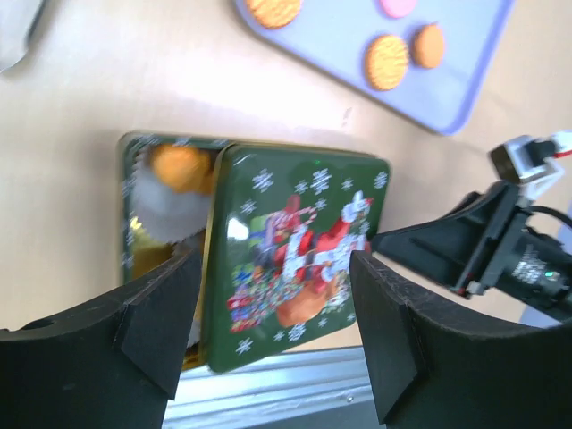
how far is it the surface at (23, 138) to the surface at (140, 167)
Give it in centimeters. about 7.0 centimeters
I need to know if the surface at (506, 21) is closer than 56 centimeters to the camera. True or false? true
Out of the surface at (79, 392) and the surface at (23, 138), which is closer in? the surface at (79, 392)
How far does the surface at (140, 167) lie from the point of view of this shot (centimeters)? about 22.0 centimeters
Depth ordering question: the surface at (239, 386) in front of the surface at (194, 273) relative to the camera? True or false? false
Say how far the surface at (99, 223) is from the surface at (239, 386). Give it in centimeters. about 22.5 centimeters
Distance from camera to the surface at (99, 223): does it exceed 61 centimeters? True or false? false
